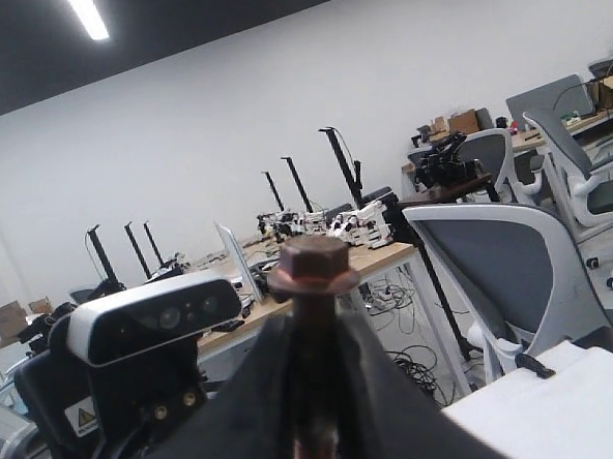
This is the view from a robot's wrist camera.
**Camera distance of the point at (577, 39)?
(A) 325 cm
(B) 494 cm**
B

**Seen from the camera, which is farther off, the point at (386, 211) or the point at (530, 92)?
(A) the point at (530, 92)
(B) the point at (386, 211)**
A

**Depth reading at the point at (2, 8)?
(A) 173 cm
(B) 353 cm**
B

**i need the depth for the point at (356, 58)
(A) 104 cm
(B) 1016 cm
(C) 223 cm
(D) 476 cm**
D

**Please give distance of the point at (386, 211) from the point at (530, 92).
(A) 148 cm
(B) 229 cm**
B

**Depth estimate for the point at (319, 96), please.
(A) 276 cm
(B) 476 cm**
B

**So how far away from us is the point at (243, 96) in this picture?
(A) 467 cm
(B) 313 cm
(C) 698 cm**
A

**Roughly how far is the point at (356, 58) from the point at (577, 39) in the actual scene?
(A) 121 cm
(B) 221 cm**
B

